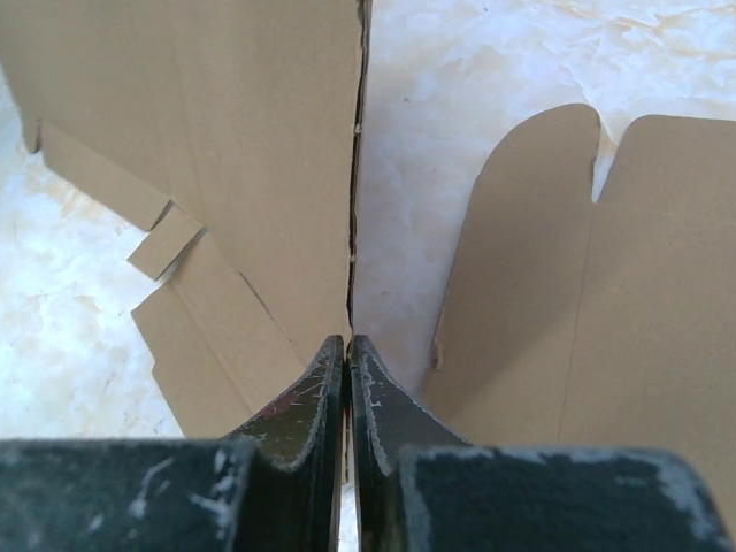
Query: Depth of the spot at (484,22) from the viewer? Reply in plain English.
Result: The range from the camera to the spot at (484,22) is 32.4cm.
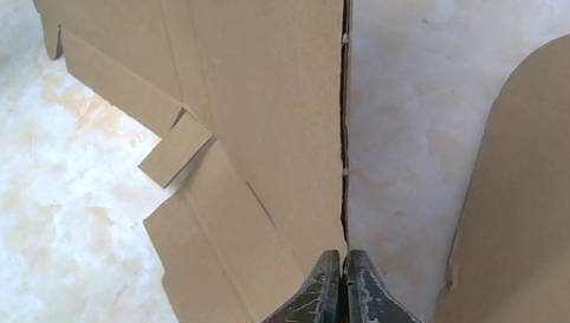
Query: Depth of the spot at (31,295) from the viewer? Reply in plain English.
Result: The range from the camera to the spot at (31,295) is 28.6cm.
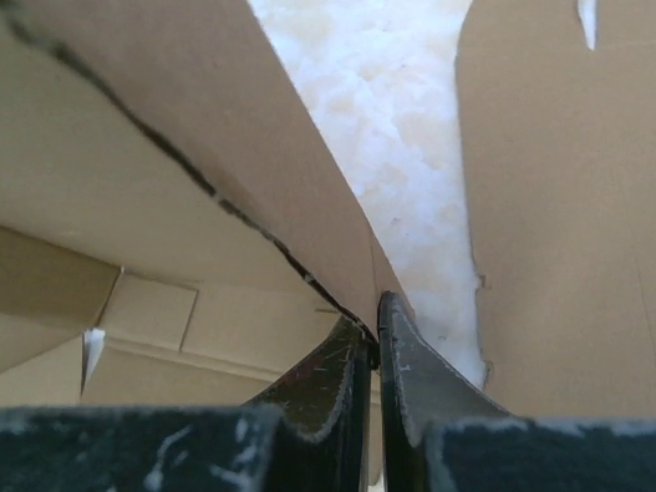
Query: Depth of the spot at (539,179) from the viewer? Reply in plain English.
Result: The range from the camera to the spot at (539,179) is 20.9cm.
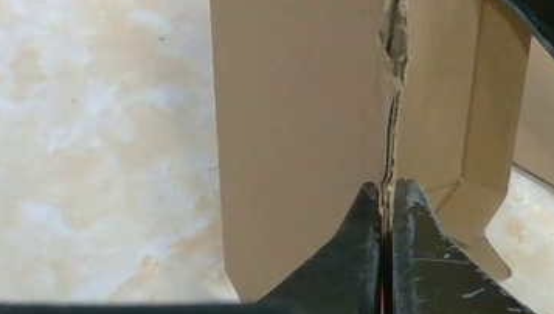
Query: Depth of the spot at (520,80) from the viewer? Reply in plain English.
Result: The range from the camera to the spot at (520,80) is 32.9cm.
